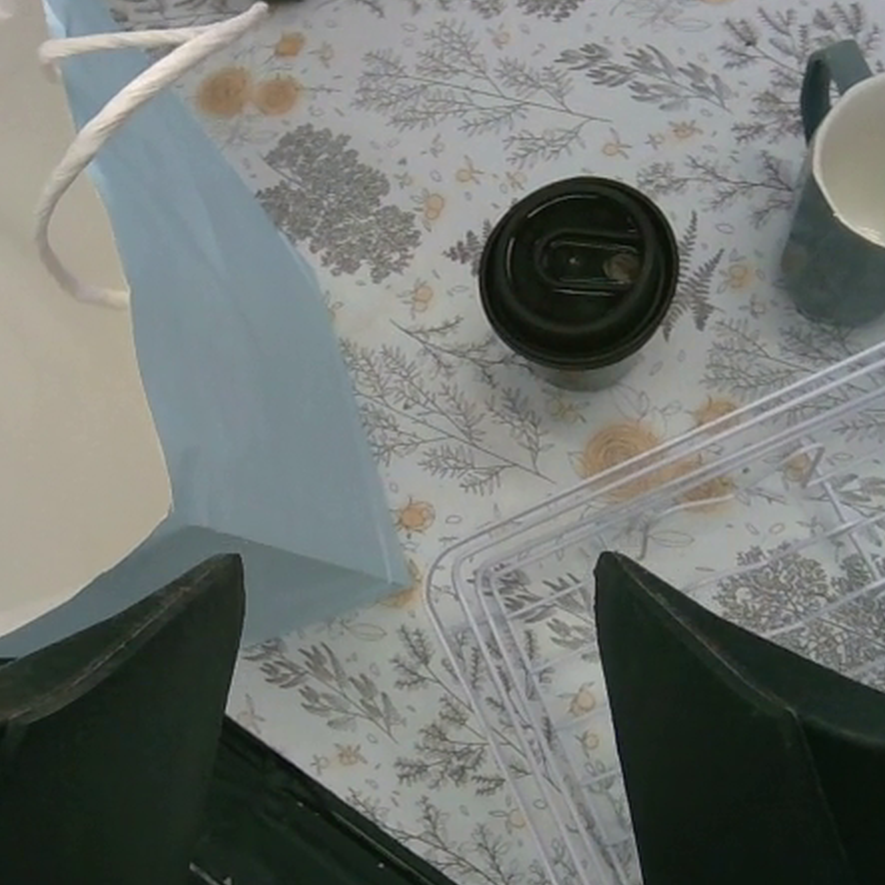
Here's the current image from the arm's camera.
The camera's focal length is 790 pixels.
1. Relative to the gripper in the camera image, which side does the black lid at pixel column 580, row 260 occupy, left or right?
Right
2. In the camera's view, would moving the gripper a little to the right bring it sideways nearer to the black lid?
Yes
